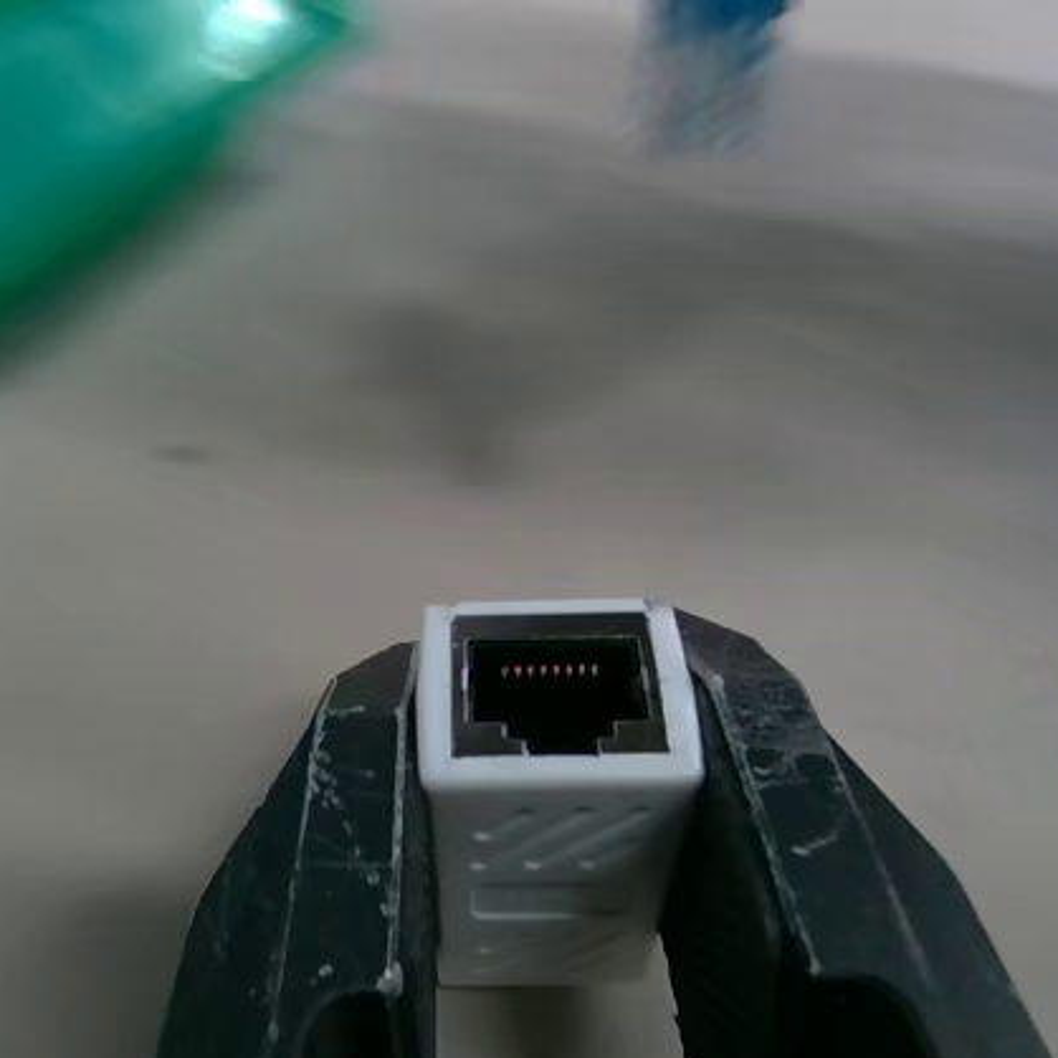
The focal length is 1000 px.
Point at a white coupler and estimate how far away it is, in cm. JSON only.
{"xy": [553, 770], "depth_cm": 7.1}
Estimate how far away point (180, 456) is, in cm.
14.1
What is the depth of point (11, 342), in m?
0.159
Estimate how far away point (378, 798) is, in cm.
6.8
